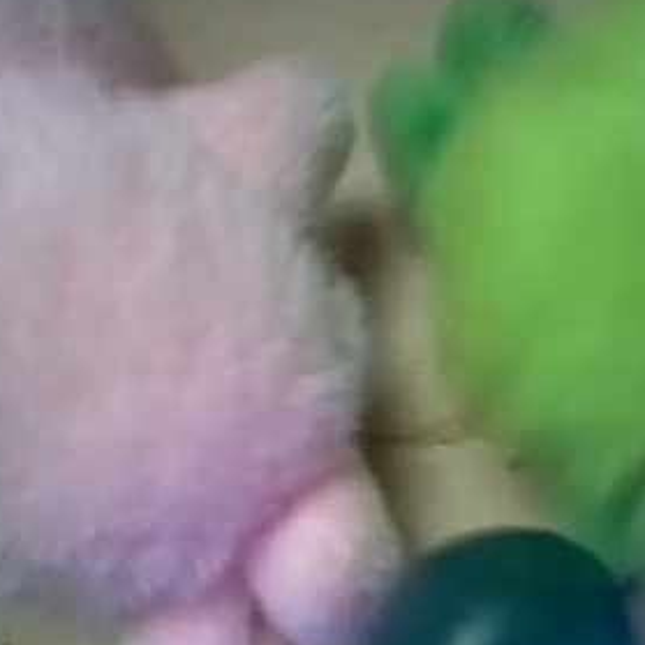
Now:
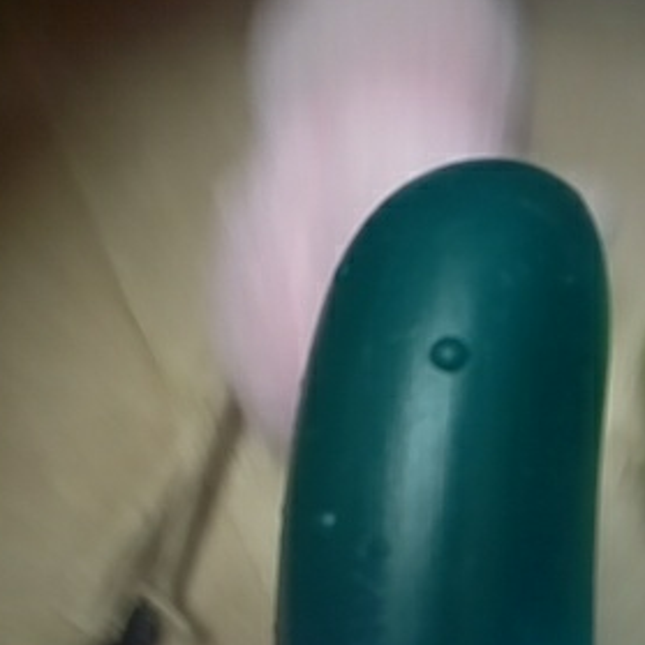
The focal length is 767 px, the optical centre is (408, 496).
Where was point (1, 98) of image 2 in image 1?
out of view
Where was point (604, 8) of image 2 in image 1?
out of view
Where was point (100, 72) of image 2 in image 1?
out of view
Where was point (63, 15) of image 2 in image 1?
out of view
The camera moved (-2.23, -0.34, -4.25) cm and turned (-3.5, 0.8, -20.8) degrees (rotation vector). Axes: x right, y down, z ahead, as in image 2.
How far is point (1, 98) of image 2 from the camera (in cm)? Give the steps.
Match in image 1: out of view, so can't triangulate
Estimated depth ≈ 12.9 cm
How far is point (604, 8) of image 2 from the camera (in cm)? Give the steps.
Match in image 1: out of view, so can't triangulate
Estimated depth ≈ 12.1 cm
